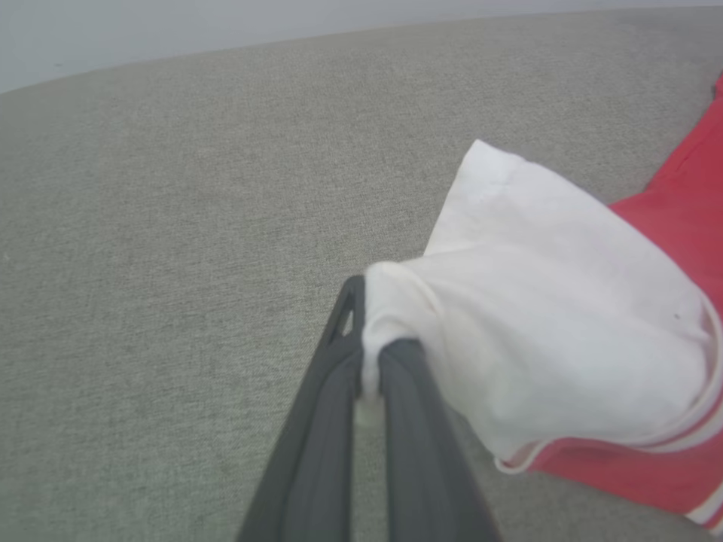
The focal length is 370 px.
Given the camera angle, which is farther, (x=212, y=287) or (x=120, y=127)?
(x=120, y=127)

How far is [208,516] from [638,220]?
240mm

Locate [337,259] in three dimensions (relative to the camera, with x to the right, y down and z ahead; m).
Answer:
(-0.012, -0.006, 0.193)

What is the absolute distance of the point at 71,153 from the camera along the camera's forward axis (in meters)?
0.267

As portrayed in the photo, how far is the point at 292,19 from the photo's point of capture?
0.526m

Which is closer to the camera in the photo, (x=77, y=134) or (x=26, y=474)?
(x=26, y=474)

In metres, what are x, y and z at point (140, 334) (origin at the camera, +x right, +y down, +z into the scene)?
(-0.104, 0.030, 0.179)

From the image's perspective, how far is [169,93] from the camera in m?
0.308

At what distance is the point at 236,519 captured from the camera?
0.141 meters

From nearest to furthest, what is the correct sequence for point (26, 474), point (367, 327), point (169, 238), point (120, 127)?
point (367, 327) < point (26, 474) < point (169, 238) < point (120, 127)

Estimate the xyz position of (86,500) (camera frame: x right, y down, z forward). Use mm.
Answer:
(-107, 90, 146)

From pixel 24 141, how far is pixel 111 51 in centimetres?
34.6

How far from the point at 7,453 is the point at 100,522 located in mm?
54

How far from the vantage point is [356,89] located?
0.929 ft

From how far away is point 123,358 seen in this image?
17.4 centimetres

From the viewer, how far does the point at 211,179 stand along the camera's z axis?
0.234 meters

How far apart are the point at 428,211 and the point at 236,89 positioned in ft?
0.667

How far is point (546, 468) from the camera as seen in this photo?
140mm

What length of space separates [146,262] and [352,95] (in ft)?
0.609

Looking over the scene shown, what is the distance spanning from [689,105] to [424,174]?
0.216 metres

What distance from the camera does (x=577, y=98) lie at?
256 mm

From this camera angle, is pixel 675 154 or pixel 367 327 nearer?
pixel 367 327

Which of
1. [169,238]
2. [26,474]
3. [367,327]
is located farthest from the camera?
[169,238]
